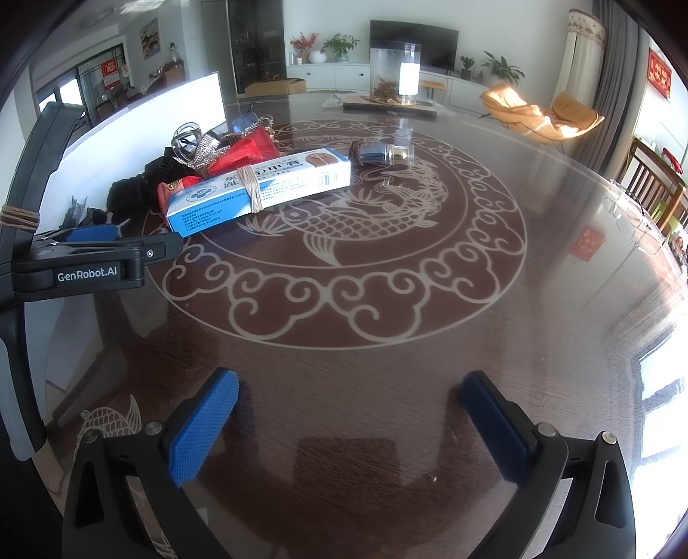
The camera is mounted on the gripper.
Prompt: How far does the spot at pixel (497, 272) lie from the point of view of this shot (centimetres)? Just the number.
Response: 15.4

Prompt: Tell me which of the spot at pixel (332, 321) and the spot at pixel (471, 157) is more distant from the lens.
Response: spot at pixel (471, 157)

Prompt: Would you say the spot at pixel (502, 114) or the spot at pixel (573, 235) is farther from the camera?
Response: spot at pixel (502, 114)

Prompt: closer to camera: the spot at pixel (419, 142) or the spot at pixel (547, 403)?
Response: spot at pixel (547, 403)

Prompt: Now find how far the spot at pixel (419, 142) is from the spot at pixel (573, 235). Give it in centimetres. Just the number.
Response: 20.5

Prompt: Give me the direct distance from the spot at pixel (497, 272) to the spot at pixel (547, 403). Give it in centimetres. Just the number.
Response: 8.9

